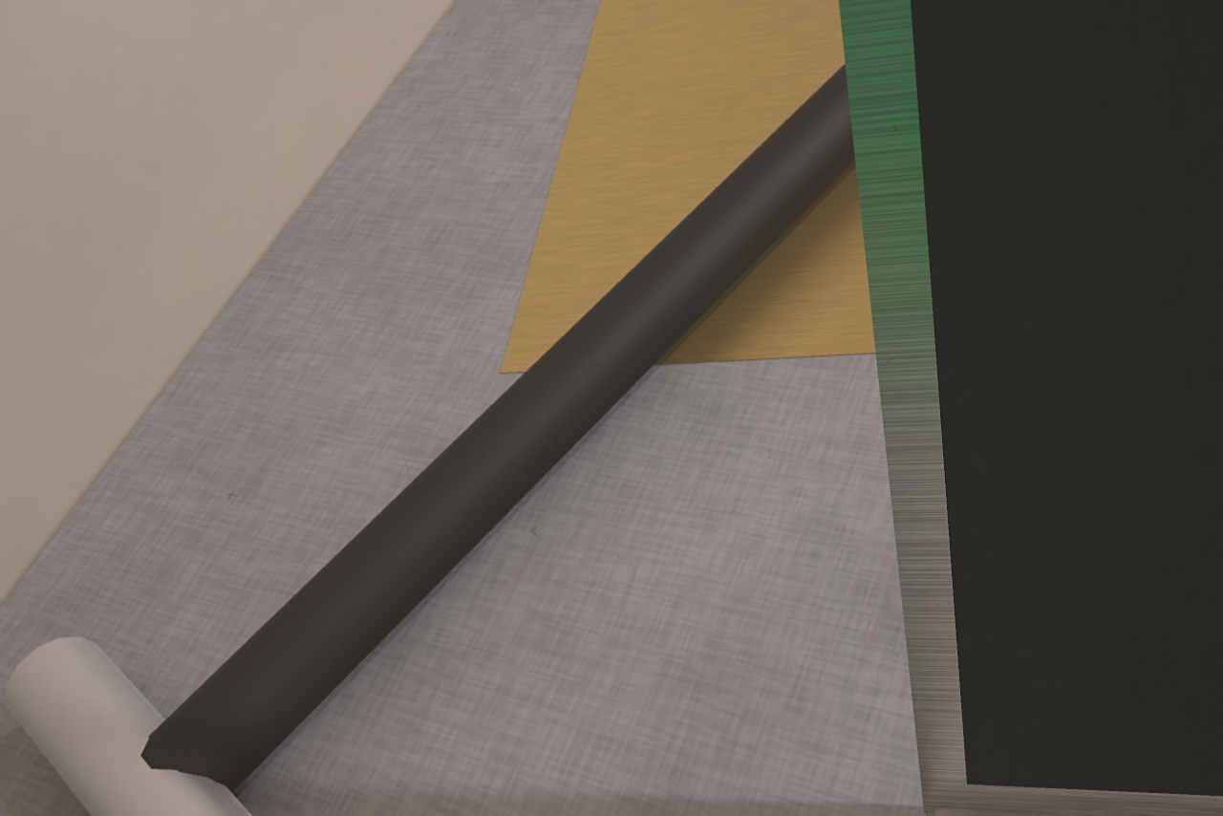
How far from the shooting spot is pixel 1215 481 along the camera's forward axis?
19.2 centimetres

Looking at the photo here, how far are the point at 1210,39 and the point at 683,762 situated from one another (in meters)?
0.195

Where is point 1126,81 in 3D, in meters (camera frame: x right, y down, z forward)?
(0.066, -0.042, 0.158)

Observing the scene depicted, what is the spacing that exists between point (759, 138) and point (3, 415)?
285 millimetres

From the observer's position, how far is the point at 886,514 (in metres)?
0.317

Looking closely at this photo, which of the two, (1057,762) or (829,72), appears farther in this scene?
(829,72)

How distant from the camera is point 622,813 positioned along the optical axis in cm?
28.4

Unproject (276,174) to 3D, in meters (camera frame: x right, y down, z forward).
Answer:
(-0.148, -0.103, 0.548)

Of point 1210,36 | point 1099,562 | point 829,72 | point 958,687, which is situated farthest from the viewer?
point 829,72

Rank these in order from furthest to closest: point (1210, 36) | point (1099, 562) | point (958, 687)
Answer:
point (958, 687) → point (1099, 562) → point (1210, 36)

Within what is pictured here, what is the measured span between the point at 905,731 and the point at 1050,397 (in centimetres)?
11.7

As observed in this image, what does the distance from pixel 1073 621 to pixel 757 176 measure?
7.61 inches

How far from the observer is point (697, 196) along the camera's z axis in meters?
0.413

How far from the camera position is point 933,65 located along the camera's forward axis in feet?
0.533

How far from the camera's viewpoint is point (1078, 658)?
0.724ft

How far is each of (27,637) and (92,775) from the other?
0.281ft

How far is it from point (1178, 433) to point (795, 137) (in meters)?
0.212

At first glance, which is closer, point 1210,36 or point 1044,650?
point 1210,36

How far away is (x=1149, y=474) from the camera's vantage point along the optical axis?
0.636 ft

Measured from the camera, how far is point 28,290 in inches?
17.49

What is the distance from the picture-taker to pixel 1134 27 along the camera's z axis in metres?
0.154

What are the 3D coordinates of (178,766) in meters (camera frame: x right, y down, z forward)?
(-0.103, 0.085, 0.295)
